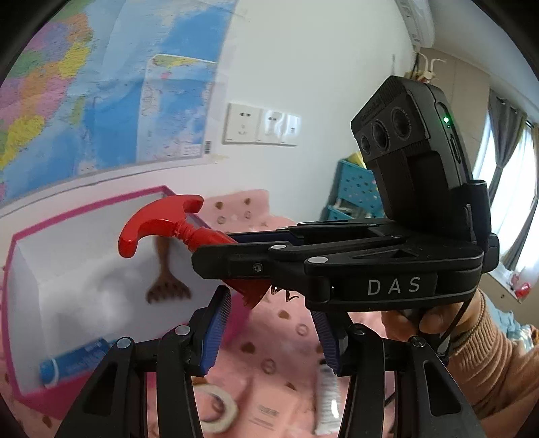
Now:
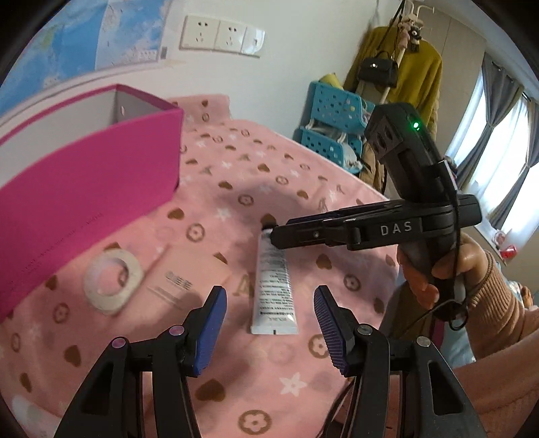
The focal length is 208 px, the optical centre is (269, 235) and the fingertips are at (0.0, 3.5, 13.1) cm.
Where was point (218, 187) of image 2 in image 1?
[278, 318]
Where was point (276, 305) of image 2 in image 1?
[332, 417]
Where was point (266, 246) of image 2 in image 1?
[325, 378]
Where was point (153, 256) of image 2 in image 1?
[238, 388]
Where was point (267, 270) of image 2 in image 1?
[326, 396]
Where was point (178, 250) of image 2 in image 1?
[259, 383]
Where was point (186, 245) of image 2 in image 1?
[263, 378]
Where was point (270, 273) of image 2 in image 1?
[328, 398]
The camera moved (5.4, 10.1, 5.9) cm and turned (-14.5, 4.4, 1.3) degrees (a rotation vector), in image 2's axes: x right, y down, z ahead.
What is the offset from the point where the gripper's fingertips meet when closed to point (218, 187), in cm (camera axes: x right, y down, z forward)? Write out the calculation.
In image 1: (278, 318)
Lens distortion: too large to triangulate
Depth ≈ 24.2 cm
Right of the camera ≈ -6.3 cm
Down from the camera ≈ -5.8 cm
Offset = (right, down, depth) − fingertips = (-6.3, -5.8, 24.2) − (0.0, 3.5, 13.1) = (-6.3, -9.3, 11.1) cm
Between the fingers? no
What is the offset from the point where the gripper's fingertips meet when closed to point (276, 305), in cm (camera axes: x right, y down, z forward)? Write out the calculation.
In image 1: (332, 417)
Lens distortion: too large to triangulate
Depth ≈ 14.8 cm
Right of the camera = (x − centre x) × depth / focal length = (276 − 269) × 14.8 / 208 = 0.5 cm
Down from the camera = (y − centre y) × depth / focal length = (305 − 235) × 14.8 / 208 = 5.0 cm
Offset = (right, down, depth) − fingertips = (0.5, 5.0, 14.8) − (0.0, 3.5, 13.1) = (0.5, 1.5, 1.7) cm
Between the fingers? no
